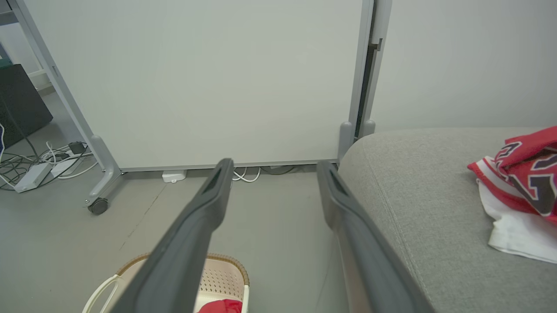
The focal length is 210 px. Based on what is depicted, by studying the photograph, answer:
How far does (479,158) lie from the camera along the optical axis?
0.34 m

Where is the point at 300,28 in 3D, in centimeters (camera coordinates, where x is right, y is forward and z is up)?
(6.6, 58.6, 35.6)

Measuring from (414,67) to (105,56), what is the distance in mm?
951

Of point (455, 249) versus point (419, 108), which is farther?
point (419, 108)

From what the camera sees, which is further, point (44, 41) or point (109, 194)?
point (109, 194)

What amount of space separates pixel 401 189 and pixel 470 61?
0.59 m

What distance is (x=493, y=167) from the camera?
27.1 centimetres

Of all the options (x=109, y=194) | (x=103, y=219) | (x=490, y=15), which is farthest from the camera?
(x=109, y=194)

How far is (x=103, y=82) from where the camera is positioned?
685 mm

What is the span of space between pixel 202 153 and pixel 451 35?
899 millimetres

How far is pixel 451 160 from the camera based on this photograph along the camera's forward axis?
34.3cm

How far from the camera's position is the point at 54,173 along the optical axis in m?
1.02

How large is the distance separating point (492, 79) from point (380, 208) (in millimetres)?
688

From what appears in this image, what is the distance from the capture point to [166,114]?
74.8cm

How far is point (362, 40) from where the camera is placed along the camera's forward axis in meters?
0.60

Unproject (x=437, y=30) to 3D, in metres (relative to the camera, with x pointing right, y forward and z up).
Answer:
(0.447, 0.569, 0.349)

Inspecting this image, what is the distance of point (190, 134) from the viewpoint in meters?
0.80

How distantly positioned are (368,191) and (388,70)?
468mm

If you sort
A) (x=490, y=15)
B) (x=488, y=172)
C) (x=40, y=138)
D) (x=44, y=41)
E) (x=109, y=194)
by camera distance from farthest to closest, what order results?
(x=40, y=138) → (x=109, y=194) → (x=44, y=41) → (x=490, y=15) → (x=488, y=172)

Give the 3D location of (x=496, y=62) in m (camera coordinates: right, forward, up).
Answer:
(0.664, 0.603, 0.281)

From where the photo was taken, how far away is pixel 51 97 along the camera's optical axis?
2.21 meters

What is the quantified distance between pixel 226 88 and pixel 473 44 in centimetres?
74.5

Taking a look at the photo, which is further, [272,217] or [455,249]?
[272,217]
